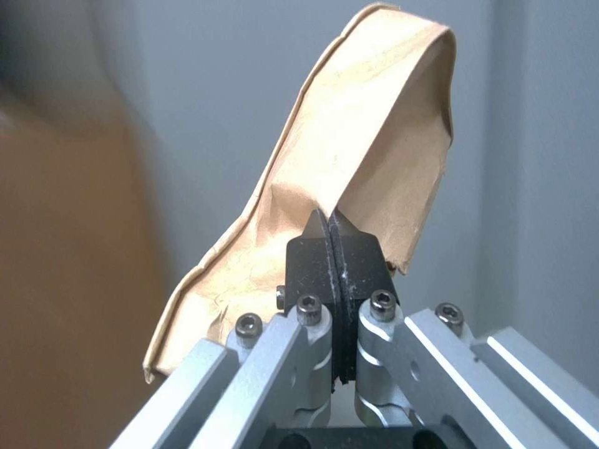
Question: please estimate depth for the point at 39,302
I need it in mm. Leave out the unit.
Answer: 408

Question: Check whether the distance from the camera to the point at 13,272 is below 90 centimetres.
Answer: Yes.

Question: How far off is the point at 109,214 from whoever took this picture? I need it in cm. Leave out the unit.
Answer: 48.3

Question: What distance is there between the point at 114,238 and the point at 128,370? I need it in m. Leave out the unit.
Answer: 0.183

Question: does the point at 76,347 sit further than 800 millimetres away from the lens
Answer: No.

